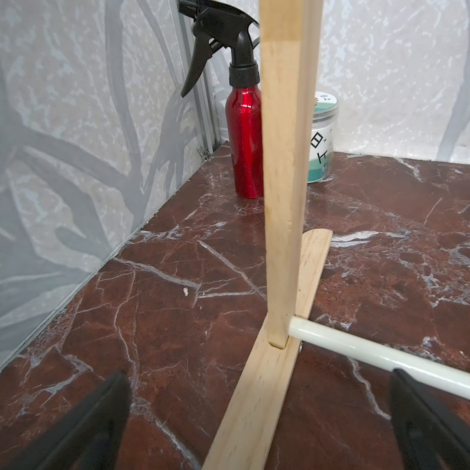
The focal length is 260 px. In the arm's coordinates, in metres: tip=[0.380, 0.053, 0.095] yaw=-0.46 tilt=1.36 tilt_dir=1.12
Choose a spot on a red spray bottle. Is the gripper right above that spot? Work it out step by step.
Red spray bottle: pixel (244, 134)
Where the gripper would land: (267, 448)
Gap right in the image ≈ -0.014 m
Gap up in the image ≈ 0.244 m
Image right, in the arm's axes = (cos(yaw), sin(yaw)) = (cos(-0.46), sin(-0.46)) = (0.896, -0.444)
Image up, in the arm's axes = (-sin(yaw), cos(yaw)) = (0.444, 0.896)
Move = gap right × image right + gap up × image up = -0.014 × (0.896, -0.444) + 0.244 × (0.444, 0.896) = (0.096, 0.225) m
Target = tip + move = (0.380, 0.053) + (0.096, 0.225) = (0.476, 0.278) m
Distance to move = √(0.096² + 0.225²) = 0.245 m
Lined up (within 0.02 m)? 0.245 ≥ 0.02, so no
